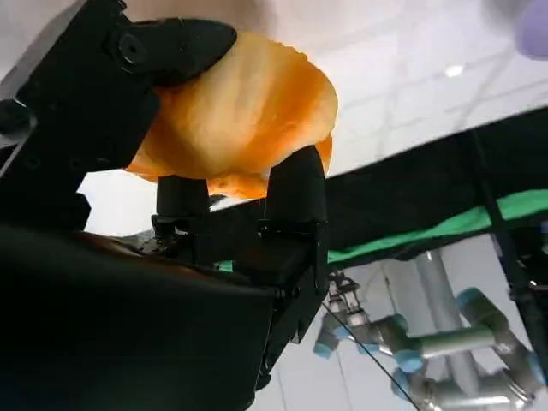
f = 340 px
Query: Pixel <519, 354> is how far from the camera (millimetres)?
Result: around 1315 millimetres
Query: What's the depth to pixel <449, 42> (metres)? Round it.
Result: around 0.22 metres
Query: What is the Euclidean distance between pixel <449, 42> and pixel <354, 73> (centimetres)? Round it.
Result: around 6 centimetres
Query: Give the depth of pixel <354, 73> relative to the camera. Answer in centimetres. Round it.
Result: around 24 centimetres
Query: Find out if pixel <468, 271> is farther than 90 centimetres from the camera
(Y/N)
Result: Y
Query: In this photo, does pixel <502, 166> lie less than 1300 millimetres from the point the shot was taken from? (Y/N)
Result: Y
